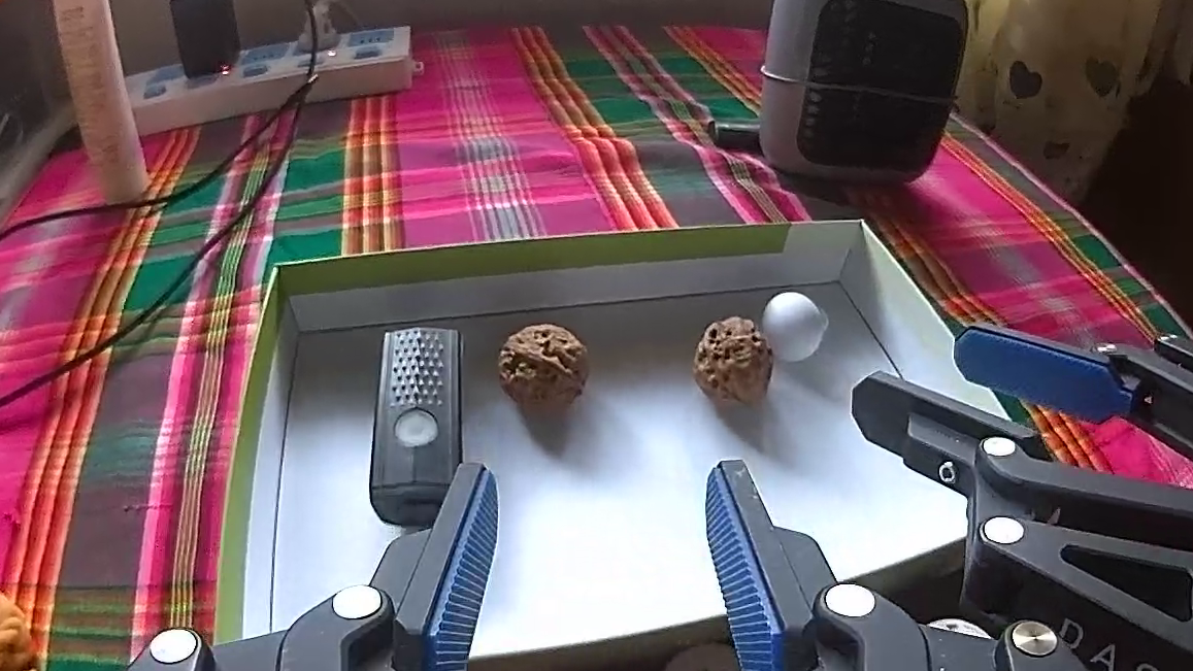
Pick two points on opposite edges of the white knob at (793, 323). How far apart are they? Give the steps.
Physical span ≈ 2.6 cm
Edge pixels: (779, 294), (810, 356)
Span in the image = √((810 − 779)² + (356 − 294)²) = 69 px
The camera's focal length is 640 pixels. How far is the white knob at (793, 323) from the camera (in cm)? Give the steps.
Depth = focal length × physical span / span in the image = 640 × 2.6 / 69 = 24.1 cm
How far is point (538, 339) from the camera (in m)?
0.208
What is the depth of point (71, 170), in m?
0.324
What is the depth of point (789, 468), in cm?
20.6
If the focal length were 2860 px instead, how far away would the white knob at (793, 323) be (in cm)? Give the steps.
Depth = focal length × physical span / span in the image = 2860 × 2.6 / 69 = 107.8 cm
